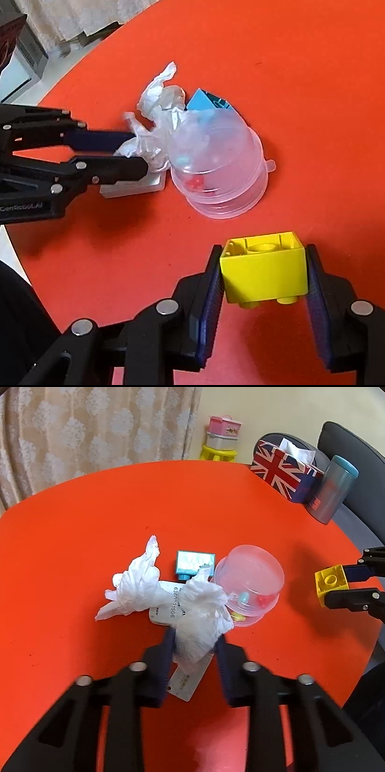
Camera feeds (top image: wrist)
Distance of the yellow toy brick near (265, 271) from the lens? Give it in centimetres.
9.9 cm
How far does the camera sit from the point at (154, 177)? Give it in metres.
0.215 m
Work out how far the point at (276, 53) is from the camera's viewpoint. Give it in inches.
10.0 in
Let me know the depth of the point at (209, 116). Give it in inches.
6.8 in
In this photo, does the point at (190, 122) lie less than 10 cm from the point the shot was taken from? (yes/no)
no
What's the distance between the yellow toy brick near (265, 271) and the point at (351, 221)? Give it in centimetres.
8.8 cm
